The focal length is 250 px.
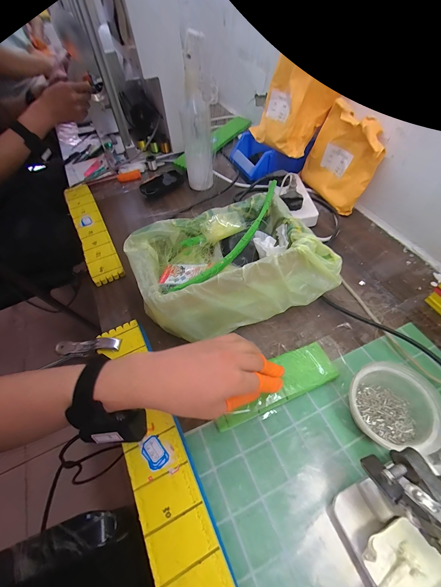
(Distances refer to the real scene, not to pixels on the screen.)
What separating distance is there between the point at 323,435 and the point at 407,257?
374 millimetres

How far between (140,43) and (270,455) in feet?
2.469

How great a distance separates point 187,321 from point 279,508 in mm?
247

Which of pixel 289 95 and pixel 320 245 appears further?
pixel 289 95

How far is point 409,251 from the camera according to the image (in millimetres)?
495

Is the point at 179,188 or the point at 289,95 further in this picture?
the point at 179,188

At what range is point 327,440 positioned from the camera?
31.9cm

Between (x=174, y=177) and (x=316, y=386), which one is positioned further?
(x=174, y=177)

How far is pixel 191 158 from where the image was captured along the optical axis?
1.915 ft

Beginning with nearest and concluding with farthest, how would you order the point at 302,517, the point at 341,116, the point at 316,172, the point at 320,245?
the point at 302,517
the point at 320,245
the point at 341,116
the point at 316,172

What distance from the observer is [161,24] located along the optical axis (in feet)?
1.711

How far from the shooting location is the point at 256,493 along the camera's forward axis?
0.954ft

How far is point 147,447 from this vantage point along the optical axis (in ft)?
0.990

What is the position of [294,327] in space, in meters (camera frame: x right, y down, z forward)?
(0.120, 0.055, 0.412)

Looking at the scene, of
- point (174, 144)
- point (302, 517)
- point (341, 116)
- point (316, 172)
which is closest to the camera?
point (302, 517)

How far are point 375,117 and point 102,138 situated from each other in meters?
0.702

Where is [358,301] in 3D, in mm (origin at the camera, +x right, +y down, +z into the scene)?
(235, 14, 434)

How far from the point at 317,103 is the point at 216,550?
0.729m

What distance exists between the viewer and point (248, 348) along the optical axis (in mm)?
308

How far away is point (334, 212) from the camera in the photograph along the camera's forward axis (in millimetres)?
567

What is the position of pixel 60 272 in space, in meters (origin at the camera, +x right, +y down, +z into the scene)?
(-0.559, -0.073, 0.888)

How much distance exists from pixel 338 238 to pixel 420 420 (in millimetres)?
340

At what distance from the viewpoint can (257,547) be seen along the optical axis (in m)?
0.265
